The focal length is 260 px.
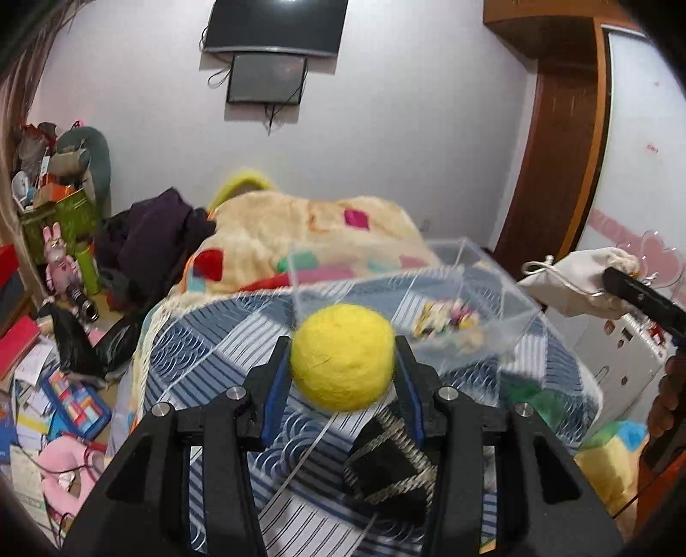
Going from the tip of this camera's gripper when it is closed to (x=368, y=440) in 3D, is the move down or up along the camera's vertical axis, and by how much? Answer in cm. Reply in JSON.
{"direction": "down", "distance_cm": 8.9}

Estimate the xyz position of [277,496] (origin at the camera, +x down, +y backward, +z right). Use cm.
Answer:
(17.0, -14.6, -5.1)

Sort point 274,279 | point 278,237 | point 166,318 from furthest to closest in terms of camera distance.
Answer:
1. point 278,237
2. point 274,279
3. point 166,318

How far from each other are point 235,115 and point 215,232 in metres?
0.94

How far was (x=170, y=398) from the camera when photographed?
0.20 meters

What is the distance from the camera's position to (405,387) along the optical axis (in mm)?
87

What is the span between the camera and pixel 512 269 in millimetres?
2044

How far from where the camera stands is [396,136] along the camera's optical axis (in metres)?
1.50

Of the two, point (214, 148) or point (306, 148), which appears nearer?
point (214, 148)

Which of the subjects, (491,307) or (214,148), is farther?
(214,148)

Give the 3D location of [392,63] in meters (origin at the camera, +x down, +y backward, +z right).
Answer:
(-1.310, -1.208, 0.303)

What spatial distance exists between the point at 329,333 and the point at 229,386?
0.601ft

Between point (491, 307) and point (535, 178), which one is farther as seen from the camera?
point (535, 178)

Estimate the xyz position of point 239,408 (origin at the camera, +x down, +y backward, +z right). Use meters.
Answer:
(0.041, -0.070, -0.032)

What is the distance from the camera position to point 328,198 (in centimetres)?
161.3

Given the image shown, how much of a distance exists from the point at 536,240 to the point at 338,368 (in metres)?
2.34

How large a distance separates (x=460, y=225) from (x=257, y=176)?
5.435 ft

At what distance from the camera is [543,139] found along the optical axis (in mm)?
1507

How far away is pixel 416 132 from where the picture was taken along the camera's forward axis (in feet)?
4.98

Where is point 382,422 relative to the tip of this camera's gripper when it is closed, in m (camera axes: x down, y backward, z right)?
(0.077, -0.049, 0.030)

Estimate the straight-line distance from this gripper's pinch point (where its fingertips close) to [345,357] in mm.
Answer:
35

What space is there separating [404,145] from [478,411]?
5.816 feet

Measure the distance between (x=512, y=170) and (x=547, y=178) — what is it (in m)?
0.40

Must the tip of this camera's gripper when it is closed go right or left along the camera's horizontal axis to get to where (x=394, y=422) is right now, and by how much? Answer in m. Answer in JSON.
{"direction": "right", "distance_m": 0.038}

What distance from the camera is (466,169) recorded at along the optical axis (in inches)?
70.14

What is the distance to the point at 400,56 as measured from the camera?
118.3cm

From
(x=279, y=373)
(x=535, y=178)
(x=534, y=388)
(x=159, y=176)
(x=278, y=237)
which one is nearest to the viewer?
(x=279, y=373)
